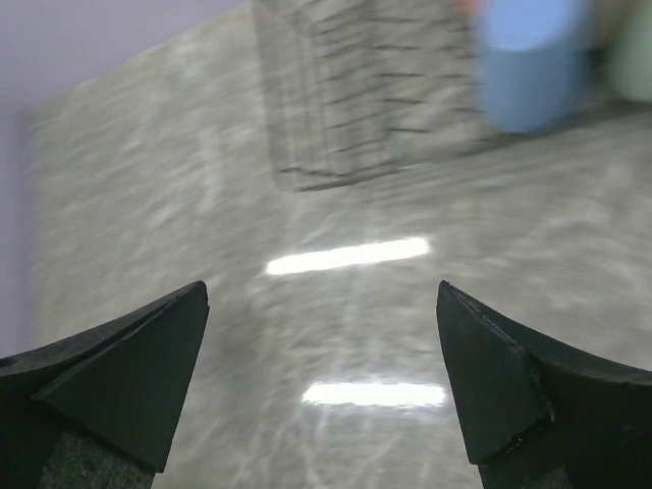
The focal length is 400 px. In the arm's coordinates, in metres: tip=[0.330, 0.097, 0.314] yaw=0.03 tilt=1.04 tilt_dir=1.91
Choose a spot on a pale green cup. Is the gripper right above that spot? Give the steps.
Pale green cup: at (633, 55)
Where the gripper would land: (463, 283)
Gap right in the image ≈ 0.147 m
Gap up in the image ≈ 0.184 m
Image right, in the arm's axes = (cos(yaw), sin(yaw)) = (cos(0.03), sin(0.03)) = (1.000, 0.030)
Image up, in the arm's axes = (-sin(yaw), cos(yaw)) = (-0.030, 1.000)
Move = gap right × image right + gap up × image up = 0.147 × (1.000, 0.030) + 0.184 × (-0.030, 1.000) = (0.141, 0.188) m
Goal = tip + move = (0.330, 0.097) + (0.141, 0.188) = (0.471, 0.285) m
Distance to move = √(0.141² + 0.188²) = 0.235 m
Lined up (within 0.02 m)? 0.235 ≥ 0.02, so no
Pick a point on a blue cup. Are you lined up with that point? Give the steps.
Blue cup: at (534, 62)
Where the gripper would land: (463, 283)
Gap right in the image ≈ 0.076 m
Gap up in the image ≈ 0.153 m
Image right, in the arm's axes = (cos(yaw), sin(yaw)) = (cos(0.03), sin(0.03)) = (1.000, 0.030)
Image up, in the arm's axes = (-sin(yaw), cos(yaw)) = (-0.030, 1.000)
Move = gap right × image right + gap up × image up = 0.076 × (1.000, 0.030) + 0.153 × (-0.030, 1.000) = (0.071, 0.155) m
Goal = tip + move = (0.330, 0.097) + (0.071, 0.155) = (0.401, 0.252) m
Distance to move = √(0.071² + 0.155²) = 0.170 m
Lined up (within 0.02 m)? 0.170 ≥ 0.02, so no
